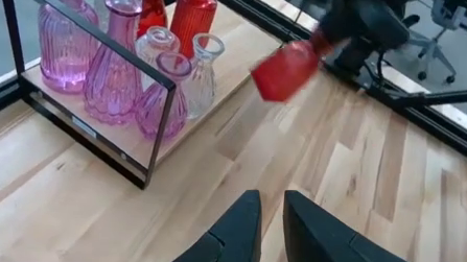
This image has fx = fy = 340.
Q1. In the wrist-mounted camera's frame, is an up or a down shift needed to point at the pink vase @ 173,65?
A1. Go up.

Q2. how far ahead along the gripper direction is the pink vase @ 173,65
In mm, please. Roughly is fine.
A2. About 258 mm.

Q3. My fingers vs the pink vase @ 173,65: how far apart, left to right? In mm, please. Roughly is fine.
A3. I'd say 83 mm to the left.

